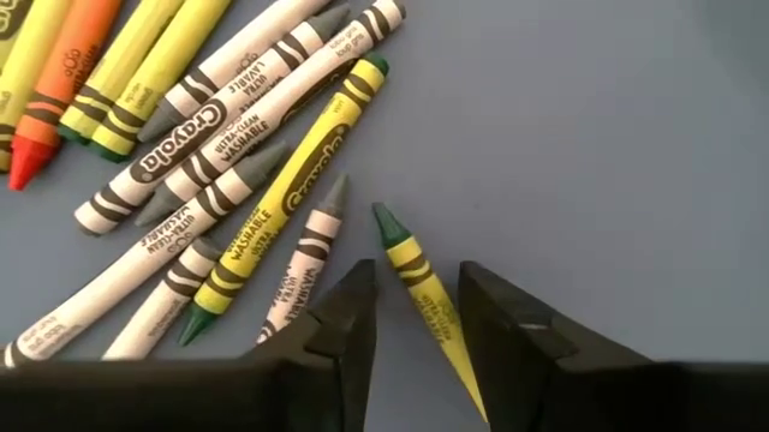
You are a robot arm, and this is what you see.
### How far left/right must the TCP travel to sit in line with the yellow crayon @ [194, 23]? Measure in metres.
left 0.060

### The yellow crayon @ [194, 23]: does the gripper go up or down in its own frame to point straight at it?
up

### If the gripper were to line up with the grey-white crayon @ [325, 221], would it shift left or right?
left

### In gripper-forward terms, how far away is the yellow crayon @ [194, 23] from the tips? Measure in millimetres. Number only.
15

